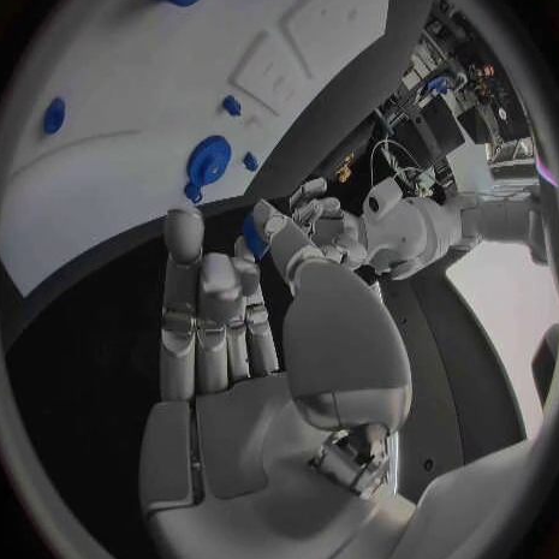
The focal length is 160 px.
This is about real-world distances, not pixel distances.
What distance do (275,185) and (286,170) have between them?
0.062 metres

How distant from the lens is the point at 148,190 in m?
0.133

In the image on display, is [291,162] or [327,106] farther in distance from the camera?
[291,162]

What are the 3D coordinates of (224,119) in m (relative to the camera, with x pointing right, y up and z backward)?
(-0.061, 0.143, -0.141)

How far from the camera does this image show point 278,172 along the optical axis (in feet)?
1.341

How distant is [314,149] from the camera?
44.0 centimetres

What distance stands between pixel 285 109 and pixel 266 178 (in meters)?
0.196

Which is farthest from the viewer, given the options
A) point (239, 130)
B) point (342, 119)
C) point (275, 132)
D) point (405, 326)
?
point (405, 326)

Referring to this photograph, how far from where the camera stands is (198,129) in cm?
12.8

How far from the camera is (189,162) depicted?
5.94 inches

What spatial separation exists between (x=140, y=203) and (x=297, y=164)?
17.35 inches

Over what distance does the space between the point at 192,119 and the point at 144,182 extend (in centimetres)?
7.0

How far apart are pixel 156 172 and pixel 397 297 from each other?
10.233 ft

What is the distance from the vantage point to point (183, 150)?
135 mm

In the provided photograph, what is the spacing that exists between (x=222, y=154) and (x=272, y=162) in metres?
0.197

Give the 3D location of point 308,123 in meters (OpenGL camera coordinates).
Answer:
(0.062, 0.265, -0.281)

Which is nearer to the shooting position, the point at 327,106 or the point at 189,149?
the point at 189,149

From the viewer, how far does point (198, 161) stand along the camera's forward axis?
152 millimetres

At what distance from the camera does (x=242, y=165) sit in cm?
24.8

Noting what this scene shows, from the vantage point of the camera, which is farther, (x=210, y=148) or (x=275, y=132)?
(x=275, y=132)

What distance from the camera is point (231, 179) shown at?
0.854ft

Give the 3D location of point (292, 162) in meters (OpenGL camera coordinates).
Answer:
(0.038, 0.267, -0.420)

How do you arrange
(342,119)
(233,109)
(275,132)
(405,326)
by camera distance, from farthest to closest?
(405,326)
(342,119)
(275,132)
(233,109)
